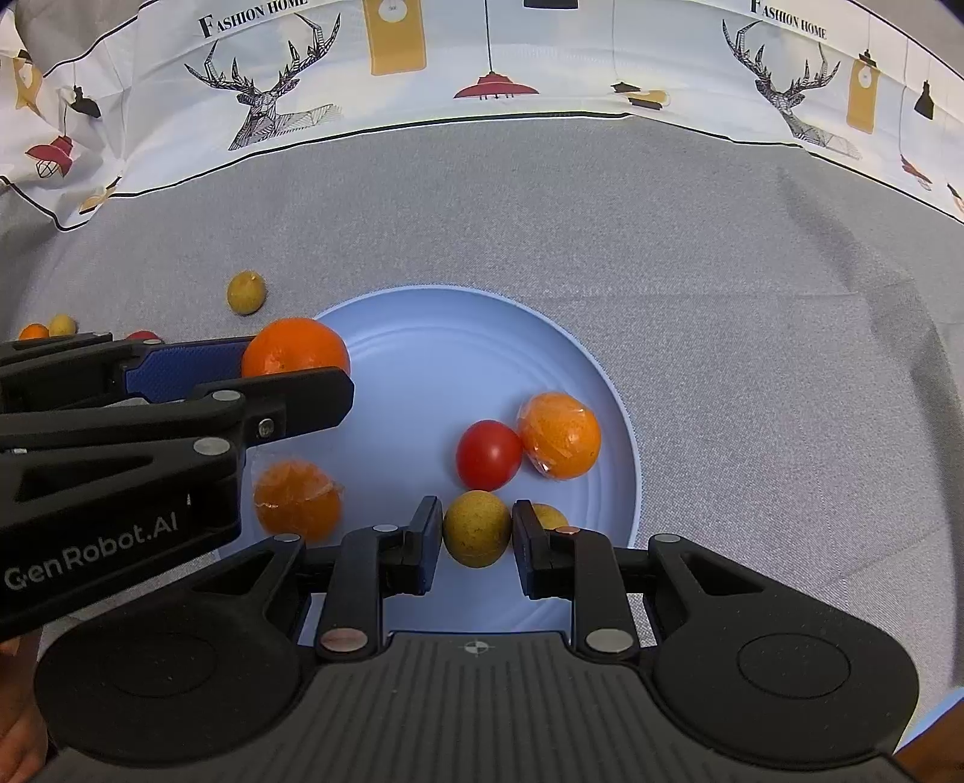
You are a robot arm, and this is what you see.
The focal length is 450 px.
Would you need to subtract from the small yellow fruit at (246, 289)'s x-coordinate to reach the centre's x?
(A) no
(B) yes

A

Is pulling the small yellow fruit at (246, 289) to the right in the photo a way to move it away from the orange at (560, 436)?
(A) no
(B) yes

A

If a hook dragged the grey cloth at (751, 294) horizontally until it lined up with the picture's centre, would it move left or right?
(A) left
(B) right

A

